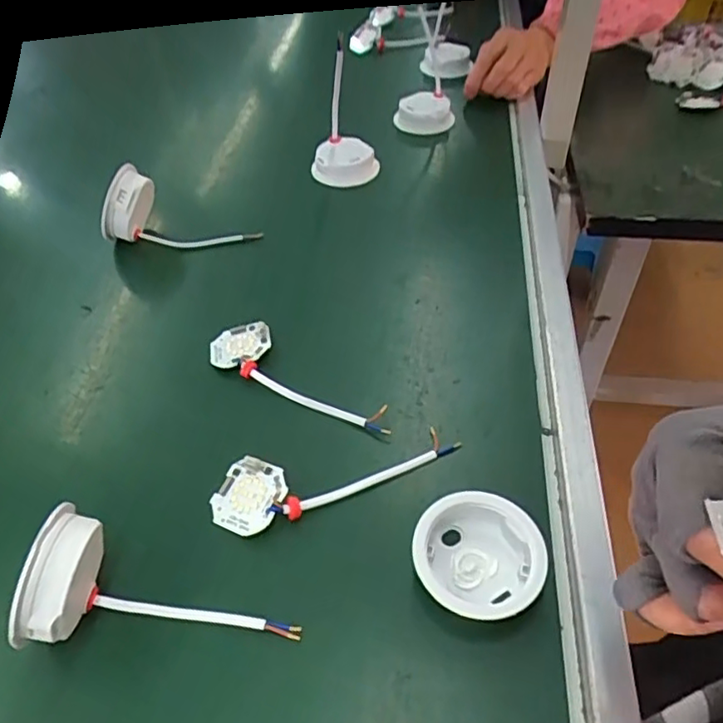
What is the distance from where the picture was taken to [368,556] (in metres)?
0.369

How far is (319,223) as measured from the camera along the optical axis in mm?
623

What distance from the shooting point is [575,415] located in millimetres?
426

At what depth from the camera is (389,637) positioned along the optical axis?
339 millimetres

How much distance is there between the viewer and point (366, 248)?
0.600 meters

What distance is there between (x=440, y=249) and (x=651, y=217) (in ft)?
0.866

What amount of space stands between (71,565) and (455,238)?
1.371 feet

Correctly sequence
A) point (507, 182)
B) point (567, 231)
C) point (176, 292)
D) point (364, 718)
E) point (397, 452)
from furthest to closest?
1. point (567, 231)
2. point (507, 182)
3. point (176, 292)
4. point (397, 452)
5. point (364, 718)

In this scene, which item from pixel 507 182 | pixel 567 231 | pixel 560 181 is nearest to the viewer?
pixel 507 182

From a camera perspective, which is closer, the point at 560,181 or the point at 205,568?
the point at 205,568

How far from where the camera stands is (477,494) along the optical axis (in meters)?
0.368

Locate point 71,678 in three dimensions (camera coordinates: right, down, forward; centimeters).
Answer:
(-15.4, 16.8, 32.7)

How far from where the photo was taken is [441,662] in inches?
12.93

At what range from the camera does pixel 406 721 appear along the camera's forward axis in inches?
12.20

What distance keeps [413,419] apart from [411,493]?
0.202 feet

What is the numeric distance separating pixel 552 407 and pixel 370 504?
0.501 ft

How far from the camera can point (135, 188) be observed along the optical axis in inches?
21.99

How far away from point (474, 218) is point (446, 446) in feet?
0.894

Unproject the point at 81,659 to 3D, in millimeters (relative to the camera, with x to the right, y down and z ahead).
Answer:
(-151, 161, 333)

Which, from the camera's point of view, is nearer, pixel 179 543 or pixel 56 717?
pixel 56 717

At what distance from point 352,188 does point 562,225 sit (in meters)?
0.308

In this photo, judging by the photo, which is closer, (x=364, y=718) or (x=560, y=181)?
(x=364, y=718)

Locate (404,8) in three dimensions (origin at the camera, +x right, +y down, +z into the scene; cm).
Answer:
(5.8, -47.6, 83.4)
